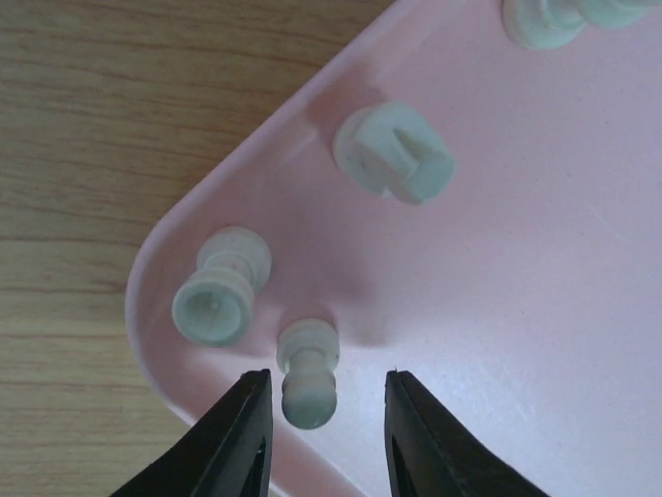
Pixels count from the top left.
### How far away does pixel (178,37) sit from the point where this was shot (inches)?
around 3.4 in

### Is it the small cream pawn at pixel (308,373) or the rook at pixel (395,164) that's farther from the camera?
the small cream pawn

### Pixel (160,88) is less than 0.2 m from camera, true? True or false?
true

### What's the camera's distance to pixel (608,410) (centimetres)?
around 11.9 cm

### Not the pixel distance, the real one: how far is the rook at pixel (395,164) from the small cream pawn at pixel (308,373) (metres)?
around 0.051 m

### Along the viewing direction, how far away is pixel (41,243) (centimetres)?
around 9.6 cm

